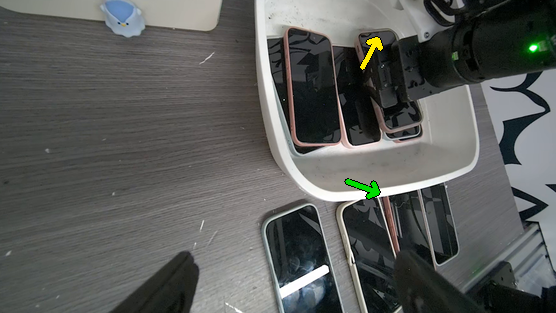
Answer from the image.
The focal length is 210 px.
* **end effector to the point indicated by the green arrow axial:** 11.2 centimeters.
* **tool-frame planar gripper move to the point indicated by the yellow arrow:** 13.6 centimeters to the right, 7.5 centimeters up.
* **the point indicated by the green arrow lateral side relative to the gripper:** Right.
